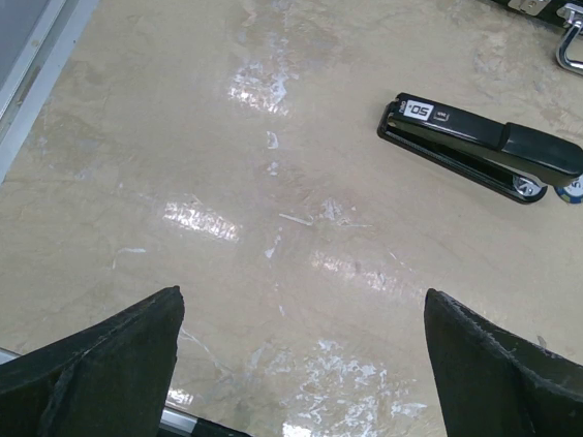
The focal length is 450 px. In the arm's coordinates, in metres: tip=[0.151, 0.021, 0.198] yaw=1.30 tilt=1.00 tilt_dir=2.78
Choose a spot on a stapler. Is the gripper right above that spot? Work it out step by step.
Stapler: at (511, 157)
Where the gripper would land: (278, 295)
Gap right in the image ≈ 0.161 m
Gap up in the image ≈ 0.099 m
Image right, in the arm's axes = (cos(yaw), sin(yaw)) = (cos(1.30), sin(1.30)) = (0.267, 0.964)
Image up, in the arm's axes = (-sin(yaw), cos(yaw)) = (-0.964, 0.267)
Move = gap right · image right + gap up · image up = 0.161 · (0.267, 0.964) + 0.099 · (-0.964, 0.267) = (-0.052, 0.182) m
New position = tip + move = (0.151, 0.021) + (-0.052, 0.182) = (0.099, 0.203) m
Length of the move = √((-0.052)² + 0.182²) = 0.189 m
Lined up (within 0.02 m)? 0.189 ≥ 0.02, so no
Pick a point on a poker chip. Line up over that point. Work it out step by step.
Poker chip: at (577, 195)
Where the gripper would land: (278, 295)
Gap right in the image ≈ 0.256 m
Gap up in the image ≈ 0.086 m
Image right, in the arm's axes = (cos(yaw), sin(yaw)) = (cos(1.30), sin(1.30)) = (0.267, 0.964)
Image up, in the arm's axes = (-sin(yaw), cos(yaw)) = (-0.964, 0.267)
Move = gap right · image right + gap up · image up = 0.256 · (0.267, 0.964) + 0.086 · (-0.964, 0.267) = (-0.015, 0.270) m
New position = tip + move = (0.151, 0.021) + (-0.015, 0.270) = (0.136, 0.291) m
Length of the move = √((-0.015)² + 0.270²) = 0.270 m
Already lined up (within 0.02 m)? 0.270 ≥ 0.02, so no
